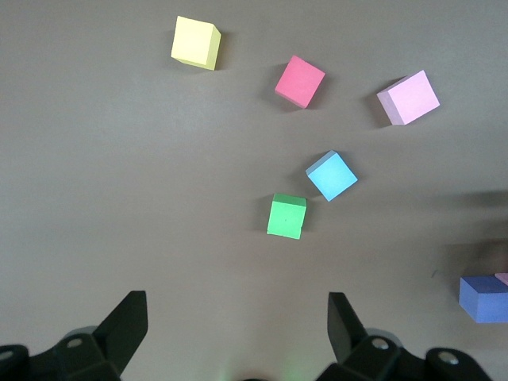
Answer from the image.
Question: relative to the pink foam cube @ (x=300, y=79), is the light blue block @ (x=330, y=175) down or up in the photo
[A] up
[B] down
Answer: B

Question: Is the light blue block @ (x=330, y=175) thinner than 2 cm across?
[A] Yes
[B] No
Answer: B

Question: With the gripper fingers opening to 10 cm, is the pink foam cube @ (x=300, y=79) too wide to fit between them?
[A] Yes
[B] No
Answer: B

